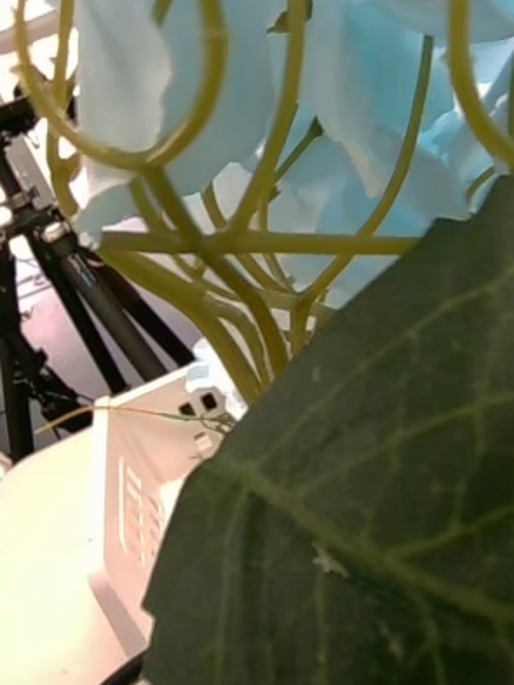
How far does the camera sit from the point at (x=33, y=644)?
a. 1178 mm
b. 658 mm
b
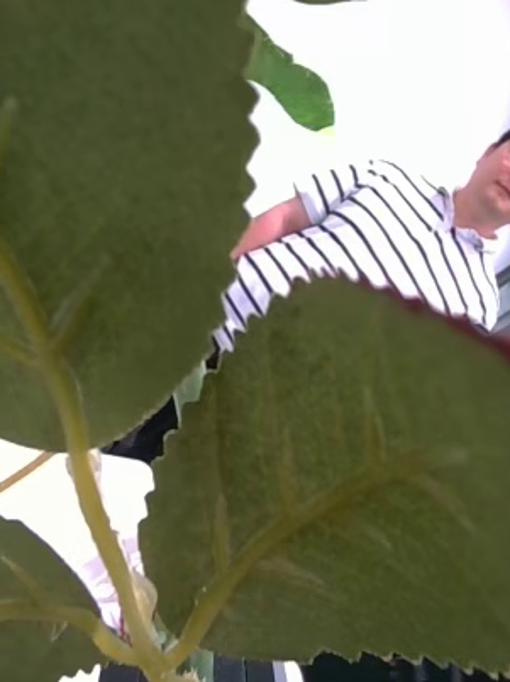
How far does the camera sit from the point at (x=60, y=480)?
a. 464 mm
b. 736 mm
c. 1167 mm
b
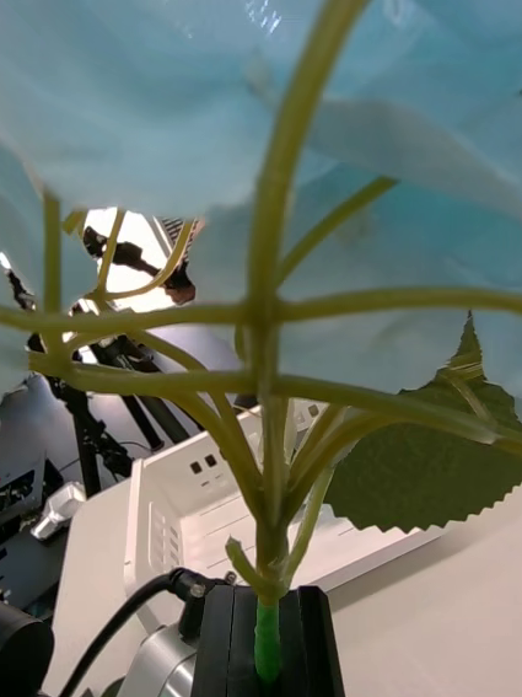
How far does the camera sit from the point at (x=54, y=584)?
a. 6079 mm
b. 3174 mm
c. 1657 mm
c
